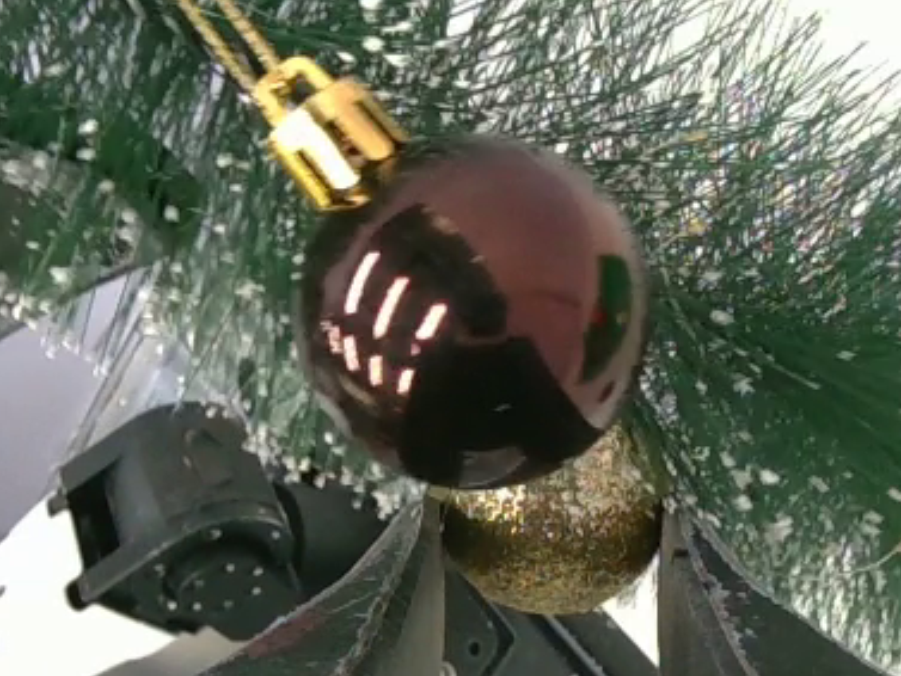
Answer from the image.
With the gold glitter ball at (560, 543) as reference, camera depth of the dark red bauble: closer.
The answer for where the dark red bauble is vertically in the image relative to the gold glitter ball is up.
